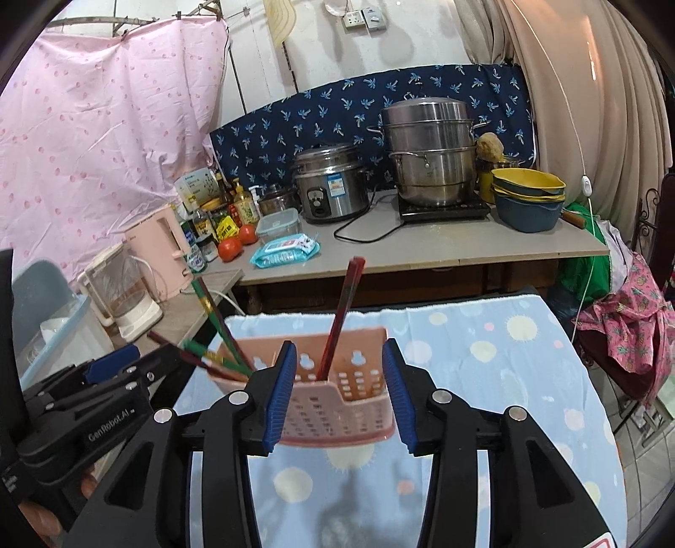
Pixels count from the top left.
> How far away from the viewer does the basket at x=338, y=405 sit?
23.2 centimetres
> How far away from the viewer does the spot at pixel x=165, y=252 sit?
61.0 centimetres
> How far away from the viewer does the spot at pixel x=271, y=190 sit?
107.6 centimetres
> How far away from the viewer does the spot at pixel x=362, y=166 sit?
83.6 centimetres
